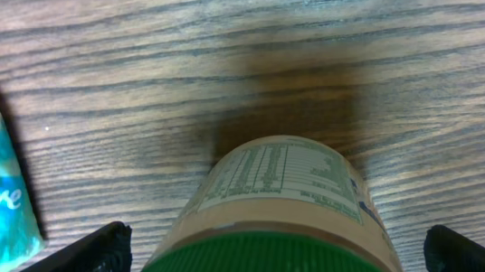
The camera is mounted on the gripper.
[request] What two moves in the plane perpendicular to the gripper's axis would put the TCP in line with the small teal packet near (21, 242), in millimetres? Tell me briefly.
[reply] Move 109 millimetres to the left and 21 millimetres down.
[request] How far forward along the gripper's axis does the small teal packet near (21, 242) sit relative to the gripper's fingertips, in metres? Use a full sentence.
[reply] Ignoring sideways offset, the small teal packet near (21, 242) is ahead of the fingertips along the gripper's pointing direction by 0.017 metres.
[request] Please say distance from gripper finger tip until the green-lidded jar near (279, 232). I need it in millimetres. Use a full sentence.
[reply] The gap between the jaw tips and the green-lidded jar near (279, 232) is about 37 millimetres.
